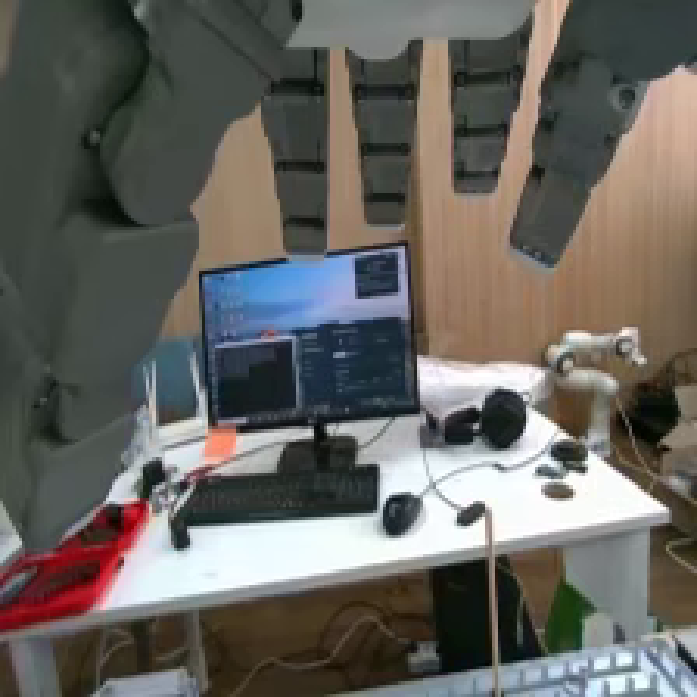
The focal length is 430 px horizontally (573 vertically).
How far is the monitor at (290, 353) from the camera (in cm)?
111.6
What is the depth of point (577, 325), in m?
2.813
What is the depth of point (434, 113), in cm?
256.1
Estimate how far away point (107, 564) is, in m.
0.785
